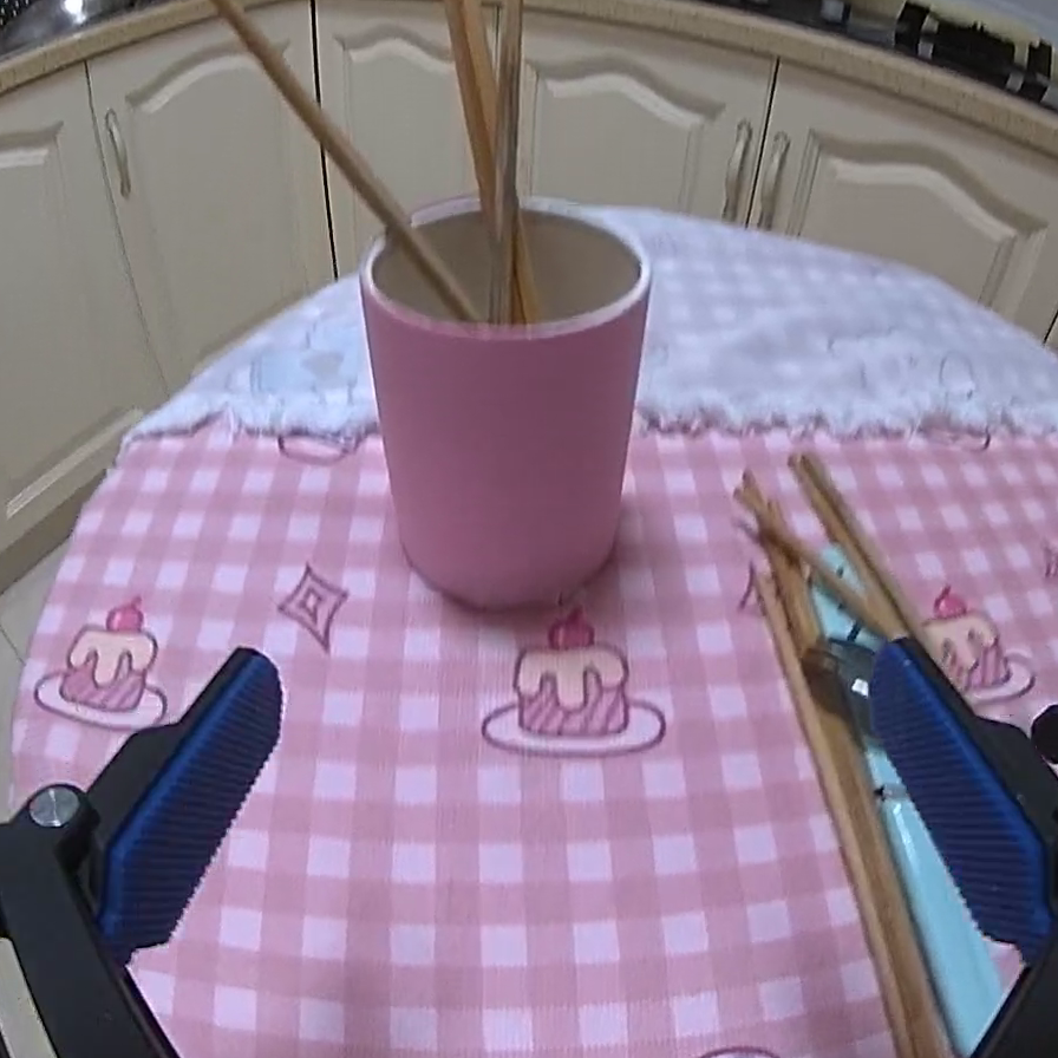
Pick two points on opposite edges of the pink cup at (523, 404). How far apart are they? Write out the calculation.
Actual size ≈ 7.4 cm
Edge pixels: (381, 425), (636, 388)
Size in pixels = √((636 − 381)² + (425 − 388)²) = 258 px
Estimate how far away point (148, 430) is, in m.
0.29
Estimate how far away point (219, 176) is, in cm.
105.2
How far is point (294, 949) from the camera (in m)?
0.15
